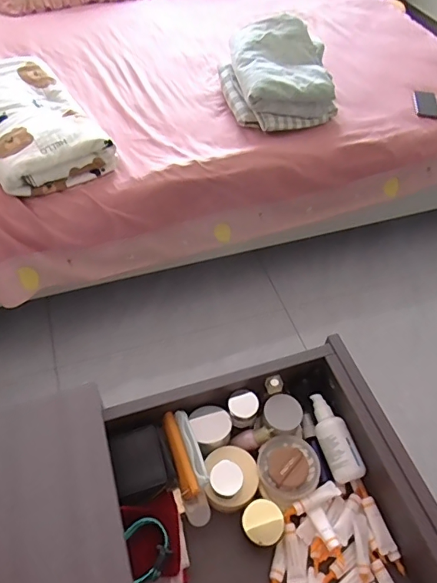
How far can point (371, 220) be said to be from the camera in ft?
6.02

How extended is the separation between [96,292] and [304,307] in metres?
0.79

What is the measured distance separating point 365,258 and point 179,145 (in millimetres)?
915

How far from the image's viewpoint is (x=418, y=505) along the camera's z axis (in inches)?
20.92

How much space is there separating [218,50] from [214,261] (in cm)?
96.0

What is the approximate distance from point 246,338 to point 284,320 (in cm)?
15.8

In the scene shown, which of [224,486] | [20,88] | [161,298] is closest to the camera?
[224,486]

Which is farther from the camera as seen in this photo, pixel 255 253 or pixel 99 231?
pixel 255 253

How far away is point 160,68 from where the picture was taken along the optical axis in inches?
71.45

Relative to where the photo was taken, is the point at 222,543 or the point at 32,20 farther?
the point at 32,20

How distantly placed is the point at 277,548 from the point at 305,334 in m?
1.25

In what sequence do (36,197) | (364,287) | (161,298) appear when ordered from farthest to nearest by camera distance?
(364,287), (161,298), (36,197)

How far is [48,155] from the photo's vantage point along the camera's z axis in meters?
1.19

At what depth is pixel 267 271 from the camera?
5.742 ft

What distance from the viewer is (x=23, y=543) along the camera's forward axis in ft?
1.60

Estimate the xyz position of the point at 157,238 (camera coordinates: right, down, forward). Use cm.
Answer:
(-19.1, -16.7, 142.1)

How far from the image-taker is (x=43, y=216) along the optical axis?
122.1 centimetres

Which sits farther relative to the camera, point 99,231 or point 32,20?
point 32,20

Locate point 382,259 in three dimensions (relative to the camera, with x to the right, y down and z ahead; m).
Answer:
(0.685, -0.134, 1.897)

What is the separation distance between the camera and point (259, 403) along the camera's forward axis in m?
0.64

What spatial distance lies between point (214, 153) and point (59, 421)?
40.90 inches

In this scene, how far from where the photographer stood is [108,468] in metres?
0.53

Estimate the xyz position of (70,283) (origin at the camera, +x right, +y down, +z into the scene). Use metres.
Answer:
(-0.459, -0.025, 1.407)
